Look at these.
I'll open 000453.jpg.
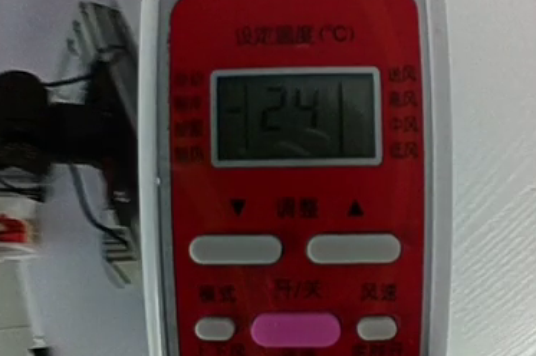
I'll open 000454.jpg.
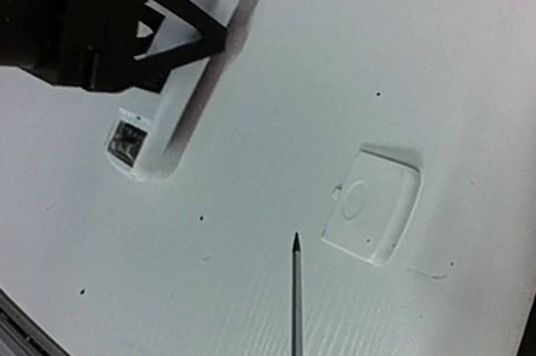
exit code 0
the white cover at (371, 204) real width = 38 millimetres
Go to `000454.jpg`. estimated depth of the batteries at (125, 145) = 295 millimetres
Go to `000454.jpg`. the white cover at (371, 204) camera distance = 237 millimetres
